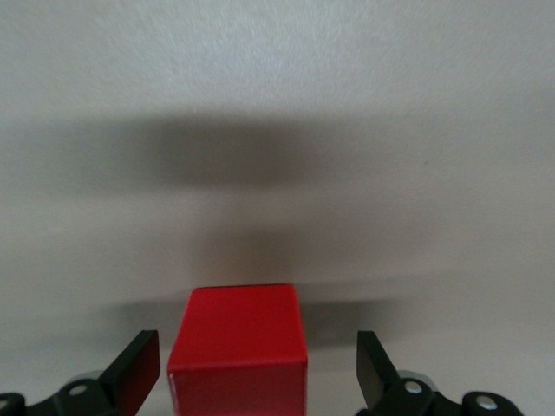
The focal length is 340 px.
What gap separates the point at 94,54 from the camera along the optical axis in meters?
0.119

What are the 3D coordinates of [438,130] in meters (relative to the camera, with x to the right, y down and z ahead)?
(0.065, -0.033, 0.137)

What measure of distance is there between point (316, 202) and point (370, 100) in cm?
4.6

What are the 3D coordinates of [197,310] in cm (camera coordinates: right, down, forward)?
(-3.4, 4.1, 13.9)

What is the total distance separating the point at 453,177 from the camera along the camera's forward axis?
14.5 centimetres

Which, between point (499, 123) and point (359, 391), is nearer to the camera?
point (499, 123)

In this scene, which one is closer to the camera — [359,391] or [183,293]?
[183,293]

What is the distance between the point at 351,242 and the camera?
0.152m

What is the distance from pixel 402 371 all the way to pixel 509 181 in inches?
4.35

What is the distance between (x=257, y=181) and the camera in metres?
0.139

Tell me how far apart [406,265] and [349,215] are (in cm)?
3.9

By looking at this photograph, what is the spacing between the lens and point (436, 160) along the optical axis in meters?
0.141

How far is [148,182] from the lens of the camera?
0.136 metres

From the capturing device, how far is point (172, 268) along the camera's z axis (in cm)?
15.0

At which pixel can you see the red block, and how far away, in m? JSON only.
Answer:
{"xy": [238, 347], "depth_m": 0.120}

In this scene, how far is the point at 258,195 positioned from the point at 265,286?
0.144 feet

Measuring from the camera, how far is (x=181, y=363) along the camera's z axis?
113 millimetres

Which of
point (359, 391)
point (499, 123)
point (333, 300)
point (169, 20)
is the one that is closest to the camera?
point (169, 20)
